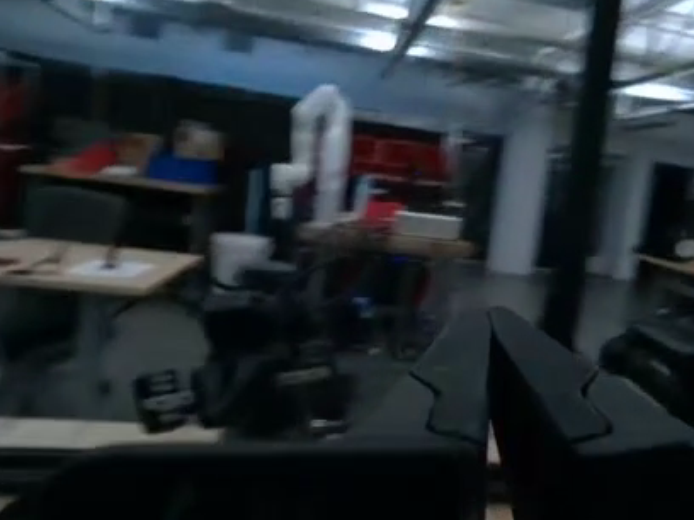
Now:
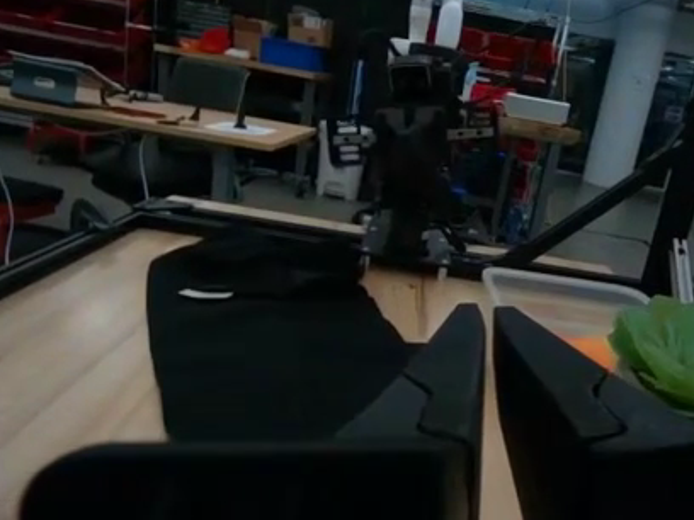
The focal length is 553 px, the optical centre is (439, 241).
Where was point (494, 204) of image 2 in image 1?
[398, 311]
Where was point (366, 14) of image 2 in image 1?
[258, 124]
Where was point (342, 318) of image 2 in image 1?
out of view
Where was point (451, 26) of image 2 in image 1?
[337, 150]
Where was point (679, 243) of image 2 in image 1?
hidden
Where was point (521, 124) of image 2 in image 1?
[413, 242]
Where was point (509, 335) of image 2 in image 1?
on the gripper
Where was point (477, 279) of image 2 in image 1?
hidden
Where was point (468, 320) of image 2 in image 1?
on the gripper
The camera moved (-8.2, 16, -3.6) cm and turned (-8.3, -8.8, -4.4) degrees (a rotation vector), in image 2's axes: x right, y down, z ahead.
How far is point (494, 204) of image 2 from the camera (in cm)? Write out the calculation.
Match in image 1: (398, 311)
Lens distortion: small
Corrected for the turn = (398, 311) rotated by (8.3, 8.8, 4.4) degrees = (481, 230)
Disparity in y = 230 - 204 = 26 px
Pixels from centre = 230 - 241 = -11 px
Depth = (focal length * move down - pixels from centre * move ahead) / disparity = (553 * 16 - (-11) * (-3.6)) / 26 = (8848 - 39.6) / 26 = 8808.4 / 26 = 338.8 cm
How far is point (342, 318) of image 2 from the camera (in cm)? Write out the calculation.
Match in image 1: out of view, so can't triangulate
Depth by eye: about 56.9 cm
